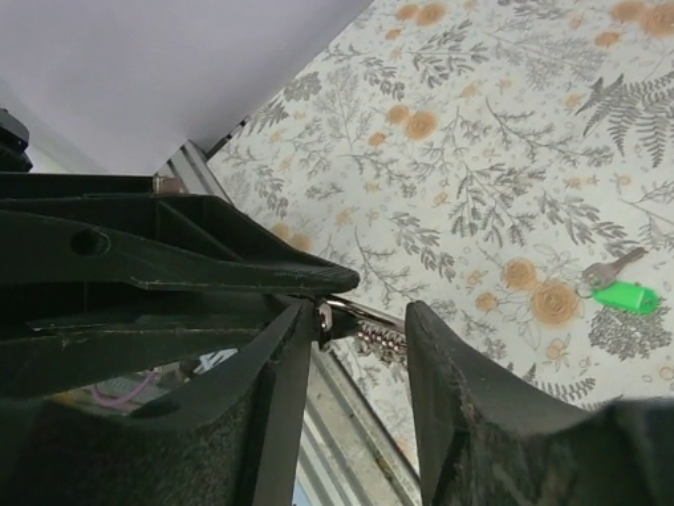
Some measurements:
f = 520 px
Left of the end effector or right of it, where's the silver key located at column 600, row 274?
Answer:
I'm going with right.
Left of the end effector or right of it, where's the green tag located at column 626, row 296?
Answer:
I'm going with right.
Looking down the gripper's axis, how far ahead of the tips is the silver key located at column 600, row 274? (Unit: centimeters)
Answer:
Around 17.6 centimeters forward.
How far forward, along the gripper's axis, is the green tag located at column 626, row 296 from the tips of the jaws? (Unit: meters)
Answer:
About 0.151 meters, forward only.
